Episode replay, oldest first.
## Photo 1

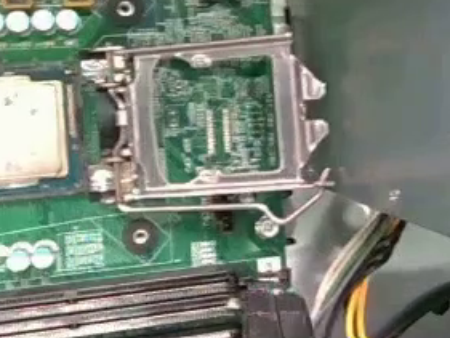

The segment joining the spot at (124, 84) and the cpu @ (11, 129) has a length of 37 millimetres.
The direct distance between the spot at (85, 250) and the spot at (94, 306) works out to 18 millimetres.
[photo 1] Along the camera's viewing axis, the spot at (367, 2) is 162 millimetres out.
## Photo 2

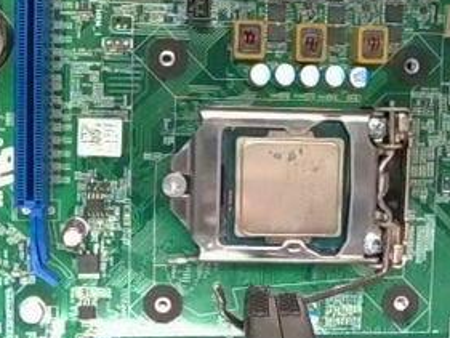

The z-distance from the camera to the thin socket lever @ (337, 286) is 203 millimetres.
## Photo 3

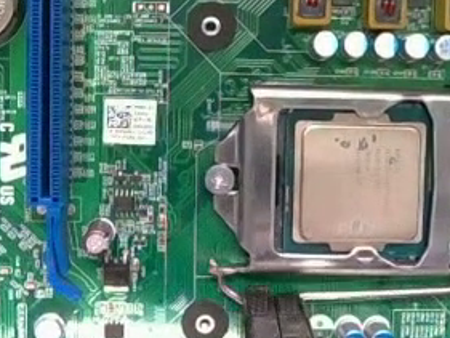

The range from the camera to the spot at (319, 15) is 151 millimetres.
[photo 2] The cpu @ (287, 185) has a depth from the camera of 192 millimetres.
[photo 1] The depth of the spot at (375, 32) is 159 millimetres.
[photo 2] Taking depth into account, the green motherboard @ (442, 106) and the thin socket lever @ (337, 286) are 66 millimetres apart.
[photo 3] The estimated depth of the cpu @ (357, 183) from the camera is 156 millimetres.
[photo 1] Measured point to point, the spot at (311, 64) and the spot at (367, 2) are 47 millimetres apart.
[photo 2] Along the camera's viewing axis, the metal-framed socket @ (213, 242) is 196 millimetres out.
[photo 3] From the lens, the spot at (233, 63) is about 157 millimetres away.
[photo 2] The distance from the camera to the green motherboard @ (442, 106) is 197 millimetres.
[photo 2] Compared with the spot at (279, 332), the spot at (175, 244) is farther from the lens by 58 millimetres.
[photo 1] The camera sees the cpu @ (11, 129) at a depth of 197 millimetres.
